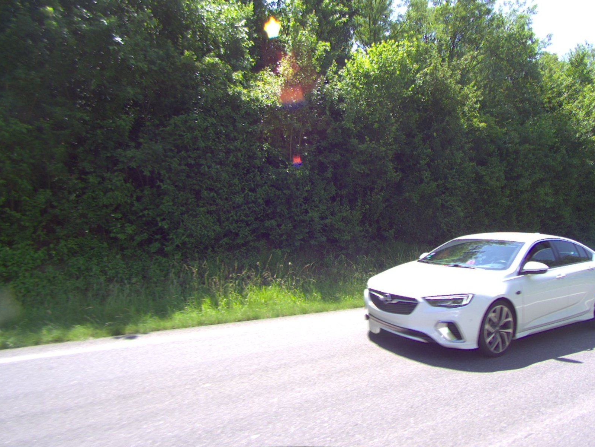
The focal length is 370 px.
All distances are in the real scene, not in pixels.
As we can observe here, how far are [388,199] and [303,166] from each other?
13.8 feet

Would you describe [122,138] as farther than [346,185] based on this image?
No

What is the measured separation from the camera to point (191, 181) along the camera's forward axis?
10165mm

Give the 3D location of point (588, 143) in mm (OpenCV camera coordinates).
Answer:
(16532, -4346, 20584)

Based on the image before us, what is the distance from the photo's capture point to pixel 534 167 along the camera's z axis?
18.2 m

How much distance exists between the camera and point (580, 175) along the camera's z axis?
69.1ft

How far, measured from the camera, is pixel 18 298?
24.3 feet

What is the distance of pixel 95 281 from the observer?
807 centimetres

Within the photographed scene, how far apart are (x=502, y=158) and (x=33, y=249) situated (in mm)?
17947

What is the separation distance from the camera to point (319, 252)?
12.3 meters

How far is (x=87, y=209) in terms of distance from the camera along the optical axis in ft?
29.6

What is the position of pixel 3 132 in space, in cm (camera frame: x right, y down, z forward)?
(-631, -187, 799)

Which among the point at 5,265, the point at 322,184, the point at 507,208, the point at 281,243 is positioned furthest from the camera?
the point at 507,208

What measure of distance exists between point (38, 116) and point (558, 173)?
2274 centimetres

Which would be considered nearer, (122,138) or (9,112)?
(9,112)

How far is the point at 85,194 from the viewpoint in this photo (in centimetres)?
902

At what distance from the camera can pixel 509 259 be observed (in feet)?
18.5

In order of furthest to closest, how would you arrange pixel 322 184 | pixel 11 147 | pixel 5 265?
pixel 322 184 > pixel 11 147 > pixel 5 265

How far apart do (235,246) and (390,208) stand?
20.7ft

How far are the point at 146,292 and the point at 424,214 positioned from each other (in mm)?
10593

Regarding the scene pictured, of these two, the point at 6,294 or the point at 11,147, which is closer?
the point at 6,294

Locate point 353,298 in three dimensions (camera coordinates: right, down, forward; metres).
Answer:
(1.17, 1.50, 7.59)

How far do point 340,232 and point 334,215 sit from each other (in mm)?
691
